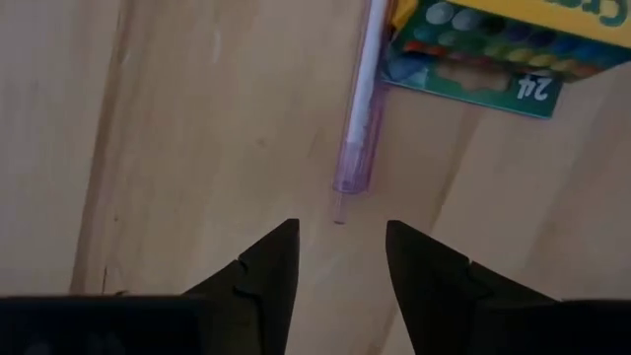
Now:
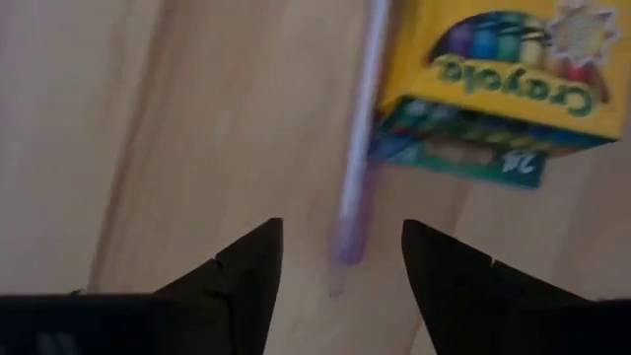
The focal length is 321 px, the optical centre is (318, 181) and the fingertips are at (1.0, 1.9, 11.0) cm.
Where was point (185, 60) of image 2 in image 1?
out of view
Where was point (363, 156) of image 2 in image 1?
[372, 77]
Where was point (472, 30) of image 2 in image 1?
out of view
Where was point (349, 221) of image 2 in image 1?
[357, 147]
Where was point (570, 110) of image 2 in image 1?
[602, 19]
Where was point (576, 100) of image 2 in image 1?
[609, 8]
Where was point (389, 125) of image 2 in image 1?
[402, 42]
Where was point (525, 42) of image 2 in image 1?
out of view
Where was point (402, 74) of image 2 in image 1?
out of view
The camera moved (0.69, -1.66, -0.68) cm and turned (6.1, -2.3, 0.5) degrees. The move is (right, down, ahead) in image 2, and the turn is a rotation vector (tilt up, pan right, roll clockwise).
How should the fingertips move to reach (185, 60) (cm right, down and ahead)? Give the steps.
In image 1: out of view, so can't triangulate
Depth by eye ≈ 12.6 cm
Right of the camera = (x - centre x) * depth / focal length = (185 - 318) * 12.6 / 321 = -5.2 cm
Down from the camera = (y - centre y) * depth / focal length = (60 - 181) * 12.6 / 321 = -4.7 cm
Offset = (right, down, depth) - fingertips = (-5.2, -4.7, 12.6) - (1.0, 1.9, 11.0) = (-6.2, -6.6, 1.6) cm
Between the fingers? no
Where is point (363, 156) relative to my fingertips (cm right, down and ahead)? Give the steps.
In image 1: (372, 77)
Lens distortion: small
Without the rotation = (372, 77) rotated by (-6.1, 2.3, -0.5) degrees = (383, 113)
Shift in y = 113 - 156 = -43 px
Pixels from centre = 113 - 181 = -68 px
Depth = (focal length * move down - pixels from centre * move ahead) / shift = (321 * (-1.66) - (-68) * (-0.68)) / (-43) = (-532.86 - 46.24) / (-43) = -579.1 / (-43) = 13.5 cm
Right of the camera = (x - centre x) * depth / focal length = (363 - 318) * 13.5 / 321 = 1.9 cm
Down from the camera = (y - centre y) * depth / focal length = (156 - 181) * 13.5 / 321 = -1.1 cm
Offset = (right, down, depth) - fingertips = (1.9, -1.1, 13.5) - (1.0, 1.9, 11.0) = (0.9, -3.0, 2.5) cm
Between the fingers? no
